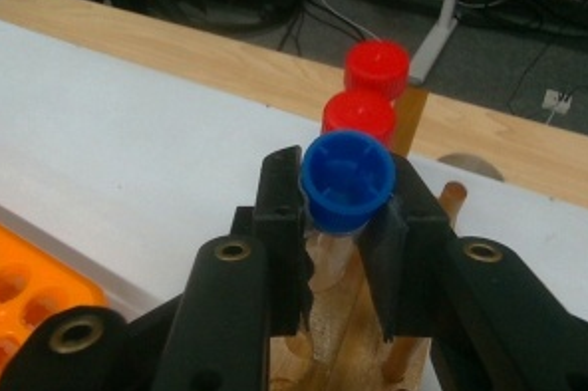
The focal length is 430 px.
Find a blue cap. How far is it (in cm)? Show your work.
Pixel: (346, 163)
Edges: (348, 131), (348, 231)
Apparent span = 231 − 131 = 100 px
True span ≈ 2.0 cm
Depth = focal length × true span ÷ apparent span = 430 × 2.0 ÷ 100 = 8.6 cm
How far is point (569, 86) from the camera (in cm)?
133.8
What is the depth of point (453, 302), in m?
0.063
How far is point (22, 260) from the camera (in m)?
0.183
